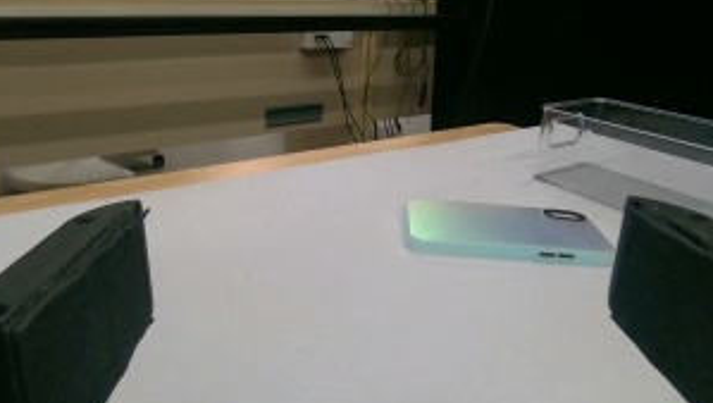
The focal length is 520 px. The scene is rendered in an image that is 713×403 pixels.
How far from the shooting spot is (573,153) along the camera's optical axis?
496mm

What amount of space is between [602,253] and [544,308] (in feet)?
0.28

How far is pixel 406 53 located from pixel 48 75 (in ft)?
3.77

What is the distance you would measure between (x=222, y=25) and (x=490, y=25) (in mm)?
759

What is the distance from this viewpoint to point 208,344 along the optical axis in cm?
26.6

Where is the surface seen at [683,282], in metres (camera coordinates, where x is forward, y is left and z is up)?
(0.083, -0.050, -0.012)

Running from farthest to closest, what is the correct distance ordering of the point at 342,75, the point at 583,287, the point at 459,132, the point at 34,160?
the point at 342,75
the point at 34,160
the point at 459,132
the point at 583,287

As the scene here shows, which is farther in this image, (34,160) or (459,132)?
(34,160)

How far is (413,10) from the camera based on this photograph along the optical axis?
1753 millimetres

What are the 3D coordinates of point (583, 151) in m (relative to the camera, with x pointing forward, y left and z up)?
(0.486, -0.207, 0.046)

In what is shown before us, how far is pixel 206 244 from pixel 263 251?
0.140 feet

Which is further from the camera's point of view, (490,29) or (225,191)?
(490,29)

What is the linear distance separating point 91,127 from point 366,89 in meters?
0.90

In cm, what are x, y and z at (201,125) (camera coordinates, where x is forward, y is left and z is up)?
(153.8, 47.2, 23.2)

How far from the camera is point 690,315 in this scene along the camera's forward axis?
8.1 centimetres

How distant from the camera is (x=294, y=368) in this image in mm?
255

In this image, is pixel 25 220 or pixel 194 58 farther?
pixel 194 58

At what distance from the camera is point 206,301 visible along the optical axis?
0.30m

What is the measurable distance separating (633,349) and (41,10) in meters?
1.38

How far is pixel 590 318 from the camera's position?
31.2 centimetres

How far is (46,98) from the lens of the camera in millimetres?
1280

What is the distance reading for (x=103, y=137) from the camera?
1.40m

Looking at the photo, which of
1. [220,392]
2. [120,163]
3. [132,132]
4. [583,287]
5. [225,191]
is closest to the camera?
[220,392]
